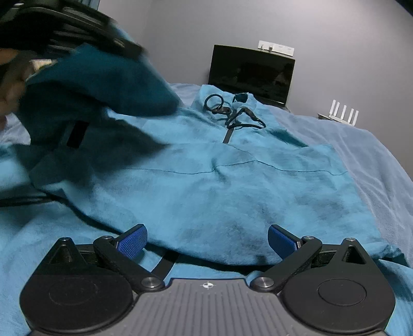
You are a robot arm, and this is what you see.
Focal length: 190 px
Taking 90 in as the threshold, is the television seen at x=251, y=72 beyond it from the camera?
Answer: No.
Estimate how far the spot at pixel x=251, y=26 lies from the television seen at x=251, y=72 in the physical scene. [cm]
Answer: Roughly 61.4 cm.
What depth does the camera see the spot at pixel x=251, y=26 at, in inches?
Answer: Roughly 60.0 in.
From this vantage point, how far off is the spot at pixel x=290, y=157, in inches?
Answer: Roughly 15.2 in.
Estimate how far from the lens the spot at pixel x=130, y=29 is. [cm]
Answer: Roughly 176.9 cm.
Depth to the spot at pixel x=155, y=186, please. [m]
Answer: Roughly 0.253 m.
